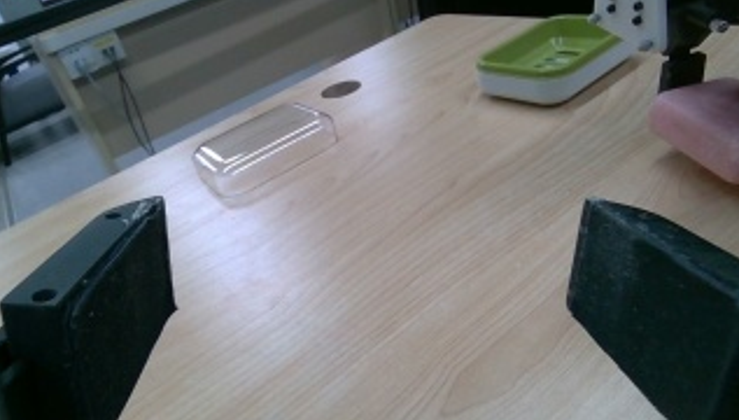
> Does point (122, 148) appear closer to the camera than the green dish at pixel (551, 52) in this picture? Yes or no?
No
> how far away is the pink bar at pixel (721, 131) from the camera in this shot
~28.9 centimetres
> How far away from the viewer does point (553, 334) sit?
~26.4 centimetres
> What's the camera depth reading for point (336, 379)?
~26.8 centimetres
